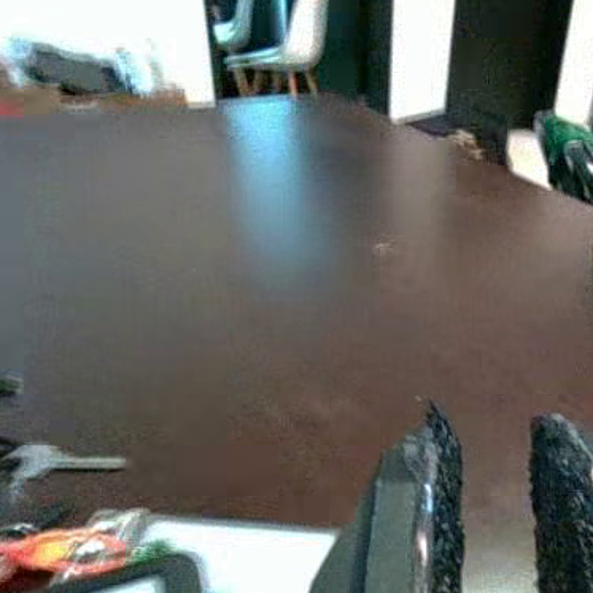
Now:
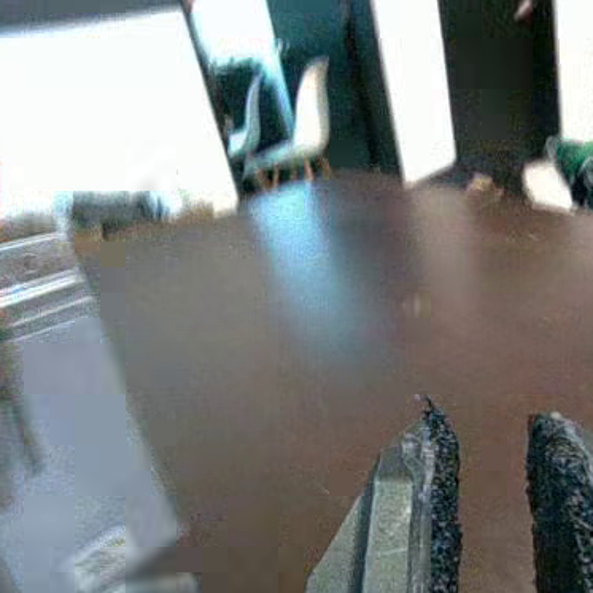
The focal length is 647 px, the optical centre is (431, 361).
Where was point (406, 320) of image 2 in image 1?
[367, 258]
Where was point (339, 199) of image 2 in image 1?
[320, 121]
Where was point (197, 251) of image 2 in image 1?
[167, 141]
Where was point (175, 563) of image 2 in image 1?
[106, 441]
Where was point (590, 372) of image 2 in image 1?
[529, 345]
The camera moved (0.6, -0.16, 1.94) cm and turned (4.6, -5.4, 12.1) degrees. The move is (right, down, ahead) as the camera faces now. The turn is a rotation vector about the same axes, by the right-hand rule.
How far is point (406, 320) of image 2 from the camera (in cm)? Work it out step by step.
Same point in image 1: (367, 258)
Lens distortion: small
Corrected for the turn = (367, 258) rotated by (-4.6, 5.4, -12.1) degrees = (414, 320)
Parallax in x = 414 − 406 = 8 px, too small to triangulate
Depth by eye ≈ 51.0 cm
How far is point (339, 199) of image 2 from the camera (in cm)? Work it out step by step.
Same point in image 1: (320, 121)
Lens distortion: small
Corrected for the turn = (320, 121) rotated by (-4.6, 5.4, -12.1) degrees = (343, 202)
Parallax in x = 343 − 339 = 4 px, too small to triangulate
Depth by eye ≈ 89.6 cm
